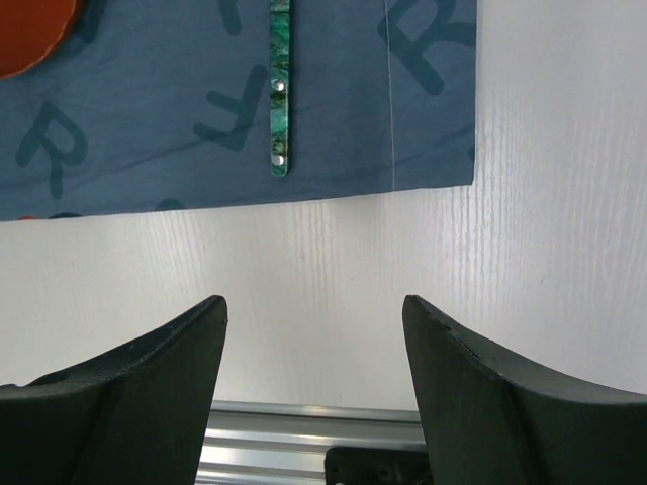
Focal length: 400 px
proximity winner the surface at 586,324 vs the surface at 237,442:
the surface at 586,324
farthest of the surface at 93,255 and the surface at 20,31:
the surface at 93,255
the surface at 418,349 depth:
12 centimetres
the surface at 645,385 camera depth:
28 centimetres
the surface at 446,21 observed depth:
22 centimetres
